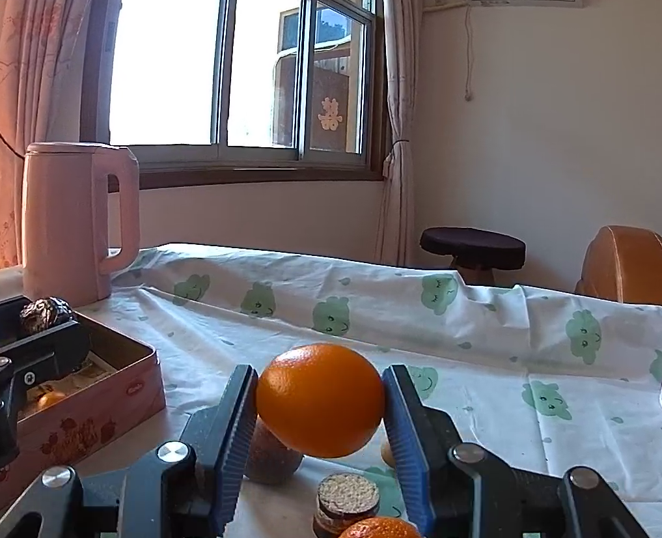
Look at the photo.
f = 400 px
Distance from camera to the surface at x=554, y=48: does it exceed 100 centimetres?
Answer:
Yes
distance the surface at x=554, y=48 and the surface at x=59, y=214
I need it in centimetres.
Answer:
Around 264.1 centimetres
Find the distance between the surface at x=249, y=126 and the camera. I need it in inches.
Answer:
Around 67.5 inches
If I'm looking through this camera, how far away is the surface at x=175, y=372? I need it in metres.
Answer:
Around 0.333 metres
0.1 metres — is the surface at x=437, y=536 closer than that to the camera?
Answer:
Yes
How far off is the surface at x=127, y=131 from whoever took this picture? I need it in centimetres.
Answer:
Around 123.3 centimetres
